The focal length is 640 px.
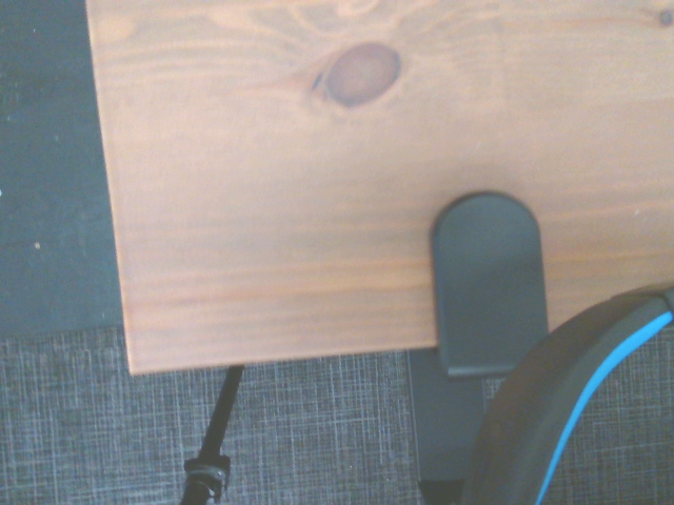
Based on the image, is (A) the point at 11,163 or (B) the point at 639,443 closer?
(A) the point at 11,163

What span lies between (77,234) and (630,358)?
833mm

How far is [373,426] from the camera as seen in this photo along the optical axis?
981 mm

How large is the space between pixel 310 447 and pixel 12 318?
1.826 feet

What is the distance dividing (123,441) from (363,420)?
1.182 feet

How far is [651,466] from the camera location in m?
1.00

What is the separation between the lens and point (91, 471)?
959 millimetres

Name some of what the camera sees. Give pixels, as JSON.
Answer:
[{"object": "dark rounded clamp", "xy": [487, 282]}]

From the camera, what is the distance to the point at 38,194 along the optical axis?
0.54 metres

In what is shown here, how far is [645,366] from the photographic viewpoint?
99.5cm

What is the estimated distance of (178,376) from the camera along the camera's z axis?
965mm

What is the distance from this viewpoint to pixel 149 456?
964 millimetres

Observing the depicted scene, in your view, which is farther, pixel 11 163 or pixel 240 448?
pixel 240 448

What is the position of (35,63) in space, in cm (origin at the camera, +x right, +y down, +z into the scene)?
(-25.9, -15.7, 55.0)

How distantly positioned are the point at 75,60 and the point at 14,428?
63.5 cm

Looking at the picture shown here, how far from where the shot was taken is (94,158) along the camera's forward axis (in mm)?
545

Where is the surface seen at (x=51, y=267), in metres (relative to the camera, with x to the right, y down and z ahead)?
(-0.235, 0.017, 0.527)
